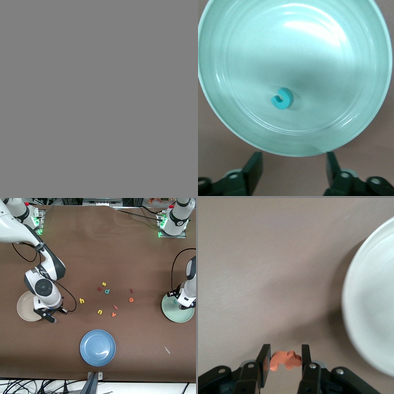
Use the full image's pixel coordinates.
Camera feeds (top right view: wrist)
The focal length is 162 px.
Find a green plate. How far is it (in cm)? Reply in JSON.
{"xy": [232, 46], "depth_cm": 17.4}
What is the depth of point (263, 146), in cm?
19.2
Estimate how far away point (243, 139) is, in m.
0.188
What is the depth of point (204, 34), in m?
0.159
